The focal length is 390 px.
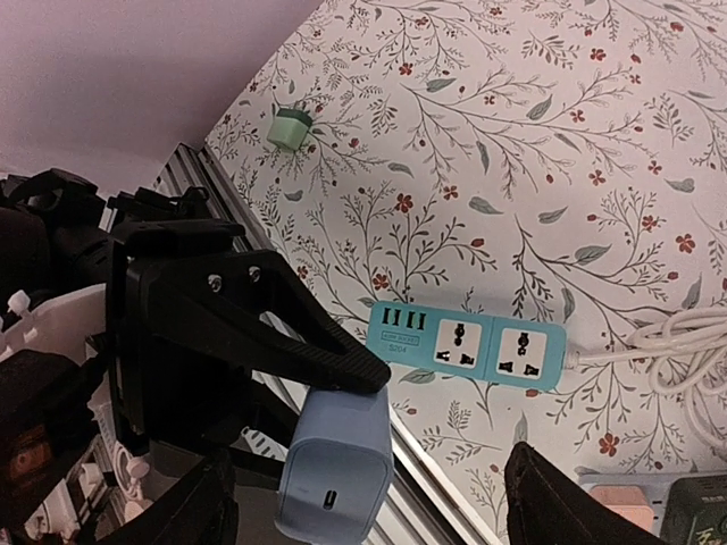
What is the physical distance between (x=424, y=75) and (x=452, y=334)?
0.27 m

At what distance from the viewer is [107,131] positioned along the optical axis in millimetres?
482

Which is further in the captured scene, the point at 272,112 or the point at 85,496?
the point at 85,496

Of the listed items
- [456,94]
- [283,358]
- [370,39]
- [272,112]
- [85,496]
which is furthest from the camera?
[85,496]

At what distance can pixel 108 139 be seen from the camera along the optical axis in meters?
0.49

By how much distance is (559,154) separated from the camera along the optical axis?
0.975 ft

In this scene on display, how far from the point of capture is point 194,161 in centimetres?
54.9

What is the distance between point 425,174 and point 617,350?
231 mm

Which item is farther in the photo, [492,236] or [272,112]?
[272,112]

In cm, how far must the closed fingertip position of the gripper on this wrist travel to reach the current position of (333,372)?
3.1

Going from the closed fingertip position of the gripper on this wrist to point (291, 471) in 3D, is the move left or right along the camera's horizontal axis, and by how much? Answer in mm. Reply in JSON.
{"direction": "left", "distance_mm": 20}

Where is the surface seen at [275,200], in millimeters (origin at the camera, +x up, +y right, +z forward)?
(82, -106, 444)

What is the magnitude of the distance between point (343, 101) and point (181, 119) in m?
0.30

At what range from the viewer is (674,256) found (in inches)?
9.35

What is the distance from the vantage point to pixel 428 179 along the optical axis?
354mm

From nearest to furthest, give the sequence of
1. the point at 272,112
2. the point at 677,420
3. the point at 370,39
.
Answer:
the point at 677,420
the point at 370,39
the point at 272,112

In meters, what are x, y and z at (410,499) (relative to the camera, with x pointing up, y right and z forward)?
(-0.205, 0.040, 0.304)

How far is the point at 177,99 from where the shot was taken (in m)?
0.52

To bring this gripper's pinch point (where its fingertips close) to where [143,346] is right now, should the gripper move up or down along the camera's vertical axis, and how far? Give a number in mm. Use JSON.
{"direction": "up", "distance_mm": 26}

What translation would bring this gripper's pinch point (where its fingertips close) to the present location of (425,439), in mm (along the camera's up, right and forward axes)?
(-94, 50, 216)

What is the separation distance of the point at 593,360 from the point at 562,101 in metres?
0.23

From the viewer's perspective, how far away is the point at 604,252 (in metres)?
0.27

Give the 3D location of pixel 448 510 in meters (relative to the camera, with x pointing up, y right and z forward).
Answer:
(-0.208, 0.071, 0.286)

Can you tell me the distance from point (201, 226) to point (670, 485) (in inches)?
13.02

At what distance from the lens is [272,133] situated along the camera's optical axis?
433 millimetres

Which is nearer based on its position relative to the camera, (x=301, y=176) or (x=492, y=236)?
(x=492, y=236)

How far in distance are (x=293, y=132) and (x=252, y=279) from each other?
0.33 m
